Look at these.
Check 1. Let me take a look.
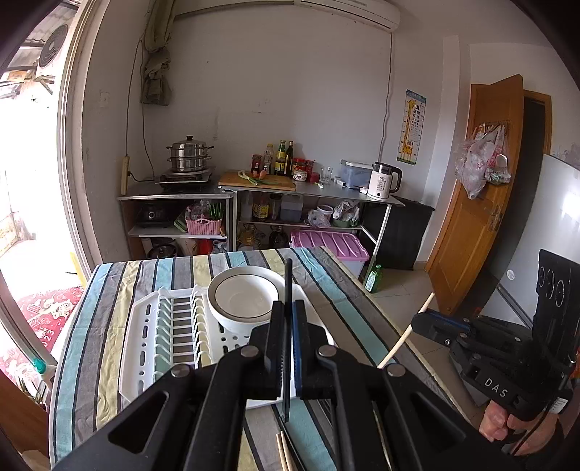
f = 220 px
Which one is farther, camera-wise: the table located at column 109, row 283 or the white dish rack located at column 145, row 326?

The table

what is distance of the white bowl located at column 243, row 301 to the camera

Approx. 420 mm

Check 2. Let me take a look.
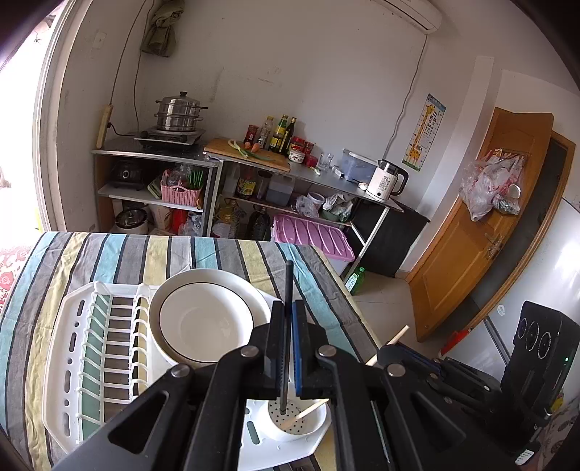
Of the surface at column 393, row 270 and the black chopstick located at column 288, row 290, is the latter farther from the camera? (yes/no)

No

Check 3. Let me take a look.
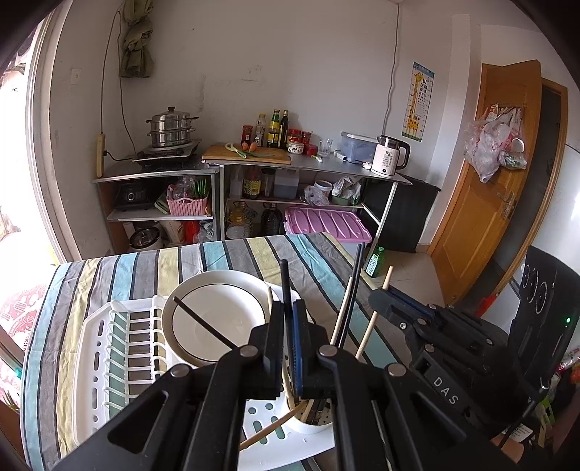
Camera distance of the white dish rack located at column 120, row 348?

Approx. 244 mm

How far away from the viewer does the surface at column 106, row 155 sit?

Approx. 879 mm

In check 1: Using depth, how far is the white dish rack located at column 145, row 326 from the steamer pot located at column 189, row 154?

Approx. 1112 mm

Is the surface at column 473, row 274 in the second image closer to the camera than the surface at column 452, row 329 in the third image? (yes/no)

No

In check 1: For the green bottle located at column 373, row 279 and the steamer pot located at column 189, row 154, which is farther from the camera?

The green bottle

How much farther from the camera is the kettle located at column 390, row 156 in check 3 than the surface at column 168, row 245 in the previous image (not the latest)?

669 mm

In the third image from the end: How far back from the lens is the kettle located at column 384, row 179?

Approx. 1270 mm

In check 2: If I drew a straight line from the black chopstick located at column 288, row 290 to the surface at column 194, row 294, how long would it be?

Approx. 190 mm

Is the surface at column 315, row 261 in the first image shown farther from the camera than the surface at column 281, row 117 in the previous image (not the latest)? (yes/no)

No

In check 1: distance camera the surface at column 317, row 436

Approx. 242 mm

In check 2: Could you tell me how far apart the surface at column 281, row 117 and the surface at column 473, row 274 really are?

Approx. 1638 mm

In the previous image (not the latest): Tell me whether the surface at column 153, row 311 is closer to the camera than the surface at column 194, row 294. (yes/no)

Yes

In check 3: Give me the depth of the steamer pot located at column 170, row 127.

Approx. 929 mm

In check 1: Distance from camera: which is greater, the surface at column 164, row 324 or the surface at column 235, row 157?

The surface at column 235, row 157

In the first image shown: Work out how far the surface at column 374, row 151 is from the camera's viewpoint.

Approx. 1607 mm

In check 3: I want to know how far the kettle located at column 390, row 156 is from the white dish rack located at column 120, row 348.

Approx. 1367 mm

